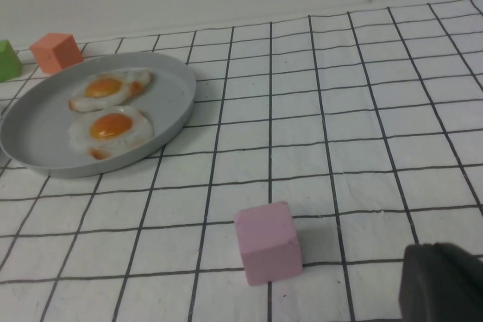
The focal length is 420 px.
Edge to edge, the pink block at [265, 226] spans 3.4 centimeters.
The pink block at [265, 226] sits 25.0 centimeters from the camera.
